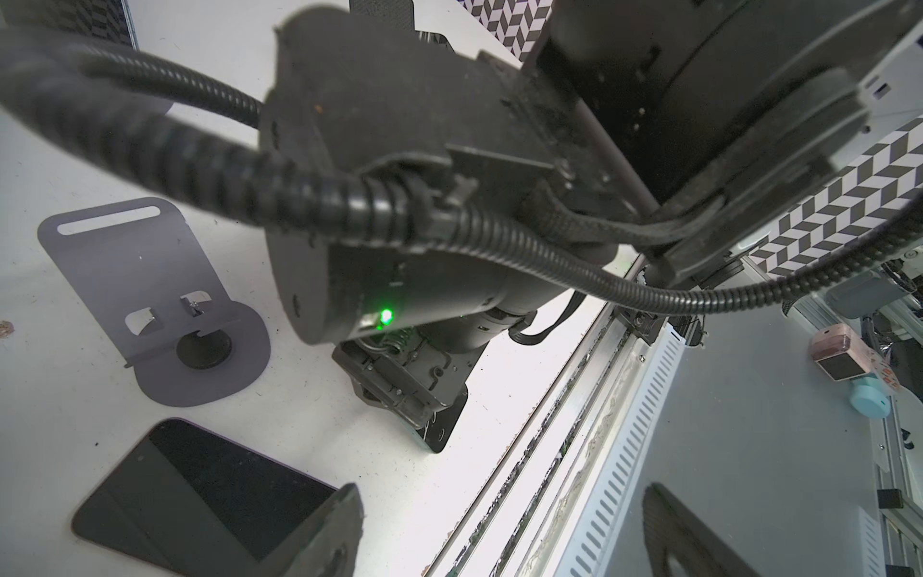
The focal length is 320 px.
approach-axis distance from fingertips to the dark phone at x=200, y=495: 8.5 cm
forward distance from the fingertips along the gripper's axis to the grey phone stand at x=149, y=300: 12.8 cm
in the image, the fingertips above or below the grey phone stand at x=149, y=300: below
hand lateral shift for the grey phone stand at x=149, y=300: left: 22.1 cm
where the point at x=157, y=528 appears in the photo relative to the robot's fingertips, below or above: below
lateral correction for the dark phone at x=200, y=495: left: 20.4 cm
